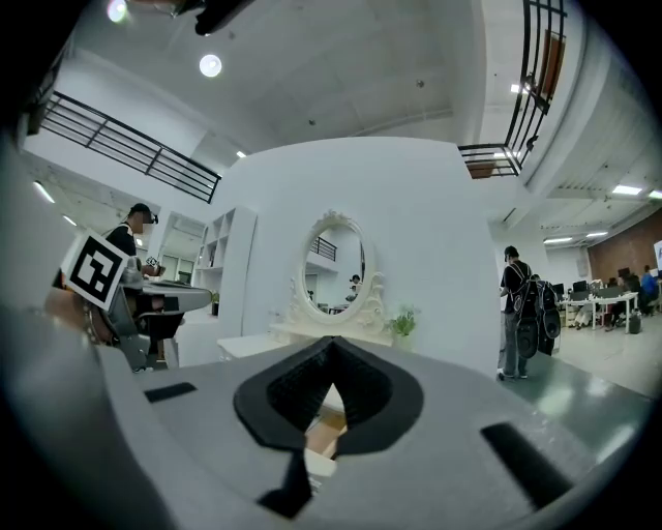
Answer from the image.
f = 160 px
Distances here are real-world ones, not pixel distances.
Point 241,327 lies at a distance from point 272,175 of about 1.8 m.
The depth of point 272,175 is 1.7 m.
Of point 451,199 and point 269,224, nearest the camera position is point 451,199.
Point 241,327 appears at a camera distance of 1.3 m.
In this image, the depth of point 280,131 is roughly 4.2 m.
Point 331,117 sits 3.8 m from the camera.
